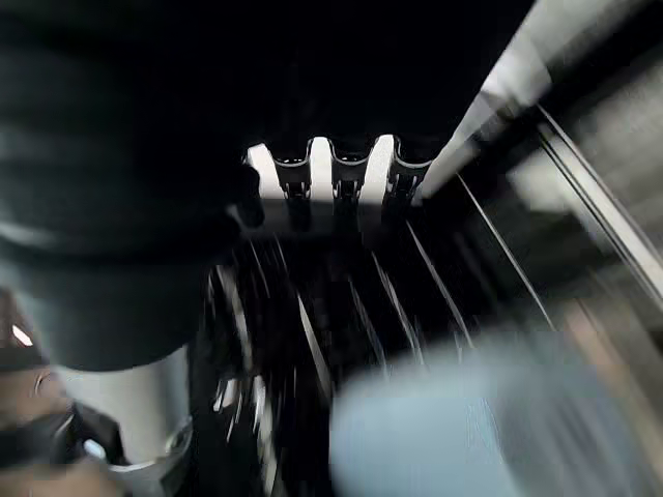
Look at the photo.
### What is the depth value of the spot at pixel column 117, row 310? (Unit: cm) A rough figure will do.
7 centimeters.

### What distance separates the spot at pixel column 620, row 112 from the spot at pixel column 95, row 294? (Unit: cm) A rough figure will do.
28 centimeters.

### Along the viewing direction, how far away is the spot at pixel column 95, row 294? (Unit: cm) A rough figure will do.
7 centimeters.

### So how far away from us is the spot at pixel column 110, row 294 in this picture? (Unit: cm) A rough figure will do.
7 centimeters.

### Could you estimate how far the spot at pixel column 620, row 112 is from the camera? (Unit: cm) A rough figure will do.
19 centimeters.

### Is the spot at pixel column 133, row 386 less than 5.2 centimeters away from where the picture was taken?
Nope.

